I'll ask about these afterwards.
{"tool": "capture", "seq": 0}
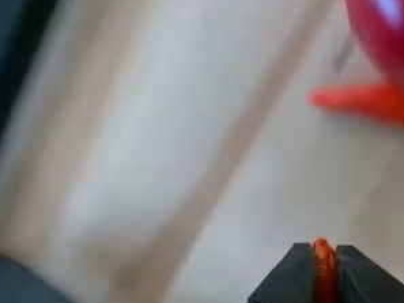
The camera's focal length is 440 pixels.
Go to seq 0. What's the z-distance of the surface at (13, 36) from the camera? roughly 18.5 centimeters
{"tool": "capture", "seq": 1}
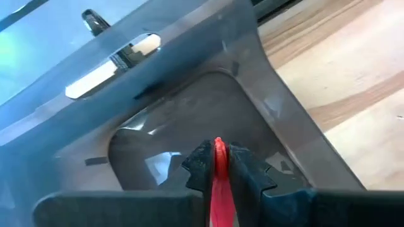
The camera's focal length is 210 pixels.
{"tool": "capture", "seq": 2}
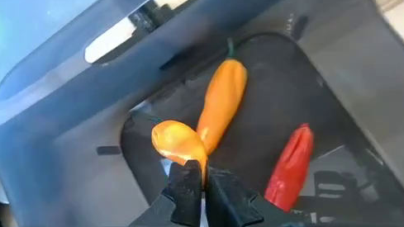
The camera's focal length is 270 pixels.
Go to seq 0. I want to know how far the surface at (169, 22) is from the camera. roughly 17.2 centimeters
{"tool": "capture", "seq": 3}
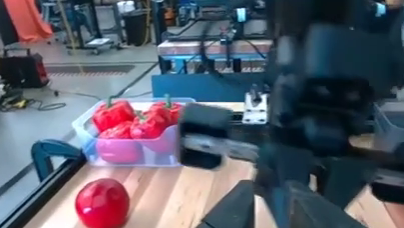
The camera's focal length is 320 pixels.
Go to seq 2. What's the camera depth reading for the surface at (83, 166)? roughly 16.3 centimeters
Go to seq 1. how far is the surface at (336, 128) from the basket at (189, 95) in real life roughly 11.0 centimeters
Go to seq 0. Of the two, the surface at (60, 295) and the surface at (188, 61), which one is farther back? the surface at (60, 295)
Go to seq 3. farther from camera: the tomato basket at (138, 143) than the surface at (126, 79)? no
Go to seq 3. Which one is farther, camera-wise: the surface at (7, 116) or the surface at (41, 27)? the surface at (41, 27)
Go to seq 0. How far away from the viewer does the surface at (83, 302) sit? roughly 19.3 centimeters
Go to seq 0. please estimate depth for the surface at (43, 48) roughly 19.6 centimeters
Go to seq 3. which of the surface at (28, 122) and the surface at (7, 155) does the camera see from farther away the surface at (28, 122)
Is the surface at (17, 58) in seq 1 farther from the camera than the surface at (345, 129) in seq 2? yes
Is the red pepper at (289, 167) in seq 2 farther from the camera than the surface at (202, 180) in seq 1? yes
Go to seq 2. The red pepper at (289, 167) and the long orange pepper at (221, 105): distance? roughly 4.7 centimeters
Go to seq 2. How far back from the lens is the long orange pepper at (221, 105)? roughly 14.7 centimeters
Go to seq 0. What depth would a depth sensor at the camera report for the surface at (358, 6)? roughly 10.2 centimeters
